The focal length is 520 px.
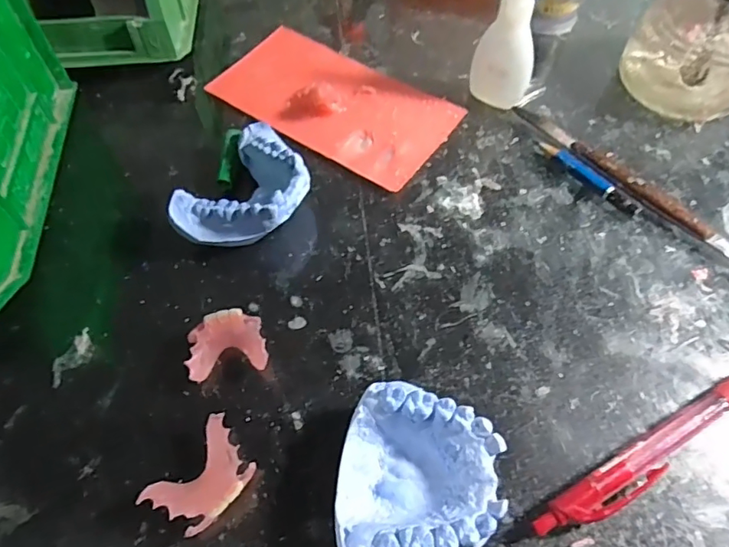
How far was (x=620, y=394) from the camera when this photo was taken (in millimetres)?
228

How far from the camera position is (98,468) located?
215 mm

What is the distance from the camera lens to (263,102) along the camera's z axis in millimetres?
318

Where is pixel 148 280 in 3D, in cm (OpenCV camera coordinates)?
(-10.7, 0.4, 26.0)

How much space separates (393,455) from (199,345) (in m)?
0.096

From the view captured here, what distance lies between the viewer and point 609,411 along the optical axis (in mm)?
225

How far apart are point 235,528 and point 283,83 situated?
251mm

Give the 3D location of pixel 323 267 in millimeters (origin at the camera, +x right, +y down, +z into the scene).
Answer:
(-21, -3, 263)

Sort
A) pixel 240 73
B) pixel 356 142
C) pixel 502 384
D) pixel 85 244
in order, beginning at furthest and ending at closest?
pixel 240 73 → pixel 356 142 → pixel 85 244 → pixel 502 384

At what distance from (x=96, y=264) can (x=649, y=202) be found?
0.287m

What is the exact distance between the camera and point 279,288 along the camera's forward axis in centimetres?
25.8

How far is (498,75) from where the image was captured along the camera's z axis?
0.301 metres

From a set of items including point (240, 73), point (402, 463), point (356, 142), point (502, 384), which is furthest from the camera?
point (240, 73)

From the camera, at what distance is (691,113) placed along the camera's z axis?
304 mm

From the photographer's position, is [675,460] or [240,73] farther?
[240,73]

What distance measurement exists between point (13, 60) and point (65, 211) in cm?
8.1

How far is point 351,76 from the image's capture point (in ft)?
1.080

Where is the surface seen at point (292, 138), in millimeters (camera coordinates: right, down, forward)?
(-42, -79, 305)

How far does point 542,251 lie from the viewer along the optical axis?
267 mm

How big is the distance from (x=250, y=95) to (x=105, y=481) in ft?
0.743

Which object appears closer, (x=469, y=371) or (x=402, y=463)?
(x=402, y=463)

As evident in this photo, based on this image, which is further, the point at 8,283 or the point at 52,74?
the point at 52,74

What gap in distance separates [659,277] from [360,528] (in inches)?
7.37
